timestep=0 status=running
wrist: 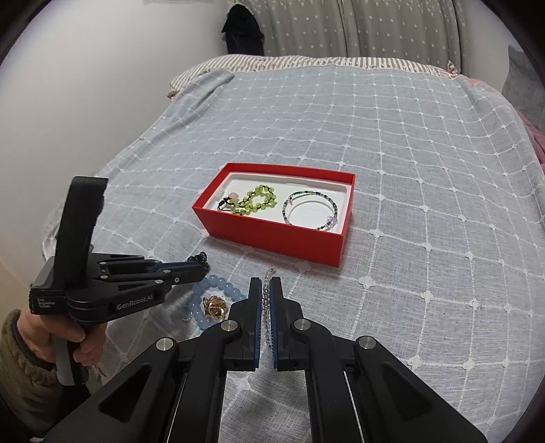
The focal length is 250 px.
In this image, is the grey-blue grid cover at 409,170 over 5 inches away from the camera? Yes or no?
yes

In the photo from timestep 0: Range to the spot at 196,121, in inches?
27.3

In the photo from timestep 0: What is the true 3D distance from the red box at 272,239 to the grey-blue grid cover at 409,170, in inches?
11.2

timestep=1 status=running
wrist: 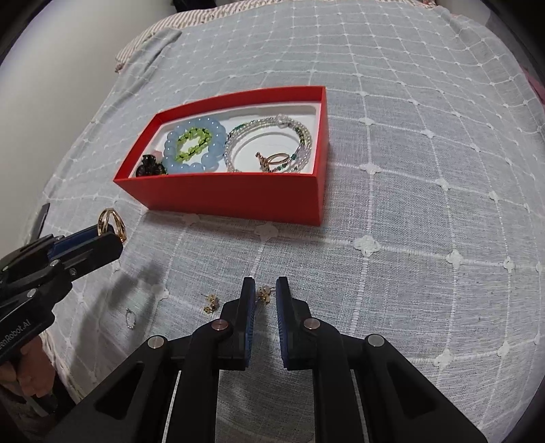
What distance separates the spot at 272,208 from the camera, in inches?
5.4

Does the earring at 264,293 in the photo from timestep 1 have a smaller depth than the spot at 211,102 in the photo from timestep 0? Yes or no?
yes

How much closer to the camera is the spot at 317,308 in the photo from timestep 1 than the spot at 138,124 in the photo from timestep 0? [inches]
45.8

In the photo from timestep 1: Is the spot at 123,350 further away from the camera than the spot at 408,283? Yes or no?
yes

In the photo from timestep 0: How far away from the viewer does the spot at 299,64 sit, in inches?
26.7

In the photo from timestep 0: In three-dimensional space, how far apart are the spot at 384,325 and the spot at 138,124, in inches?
72.5

